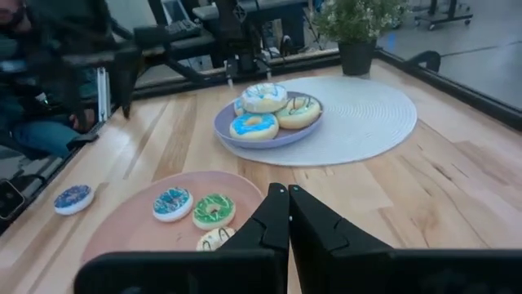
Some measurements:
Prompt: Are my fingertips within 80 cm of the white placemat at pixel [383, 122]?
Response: yep

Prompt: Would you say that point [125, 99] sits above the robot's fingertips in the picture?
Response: yep

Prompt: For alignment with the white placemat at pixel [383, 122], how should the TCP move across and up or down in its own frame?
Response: 19.2 cm right / 5.8 cm down

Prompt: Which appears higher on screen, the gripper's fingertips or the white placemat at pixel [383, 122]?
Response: the white placemat at pixel [383, 122]

